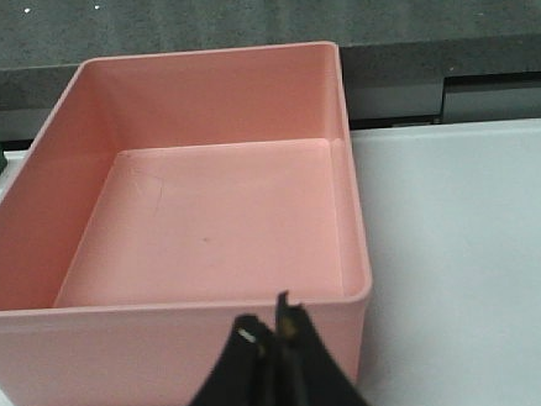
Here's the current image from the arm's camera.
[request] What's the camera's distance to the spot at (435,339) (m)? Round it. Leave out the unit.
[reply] 0.41
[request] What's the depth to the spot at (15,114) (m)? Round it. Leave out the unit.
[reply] 0.62
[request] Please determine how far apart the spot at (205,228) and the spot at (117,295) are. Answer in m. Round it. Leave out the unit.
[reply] 0.09
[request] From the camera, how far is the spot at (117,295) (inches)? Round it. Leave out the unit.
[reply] 18
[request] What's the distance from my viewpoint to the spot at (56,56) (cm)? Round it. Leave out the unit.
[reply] 60
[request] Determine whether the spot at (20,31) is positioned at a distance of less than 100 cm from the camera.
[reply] yes
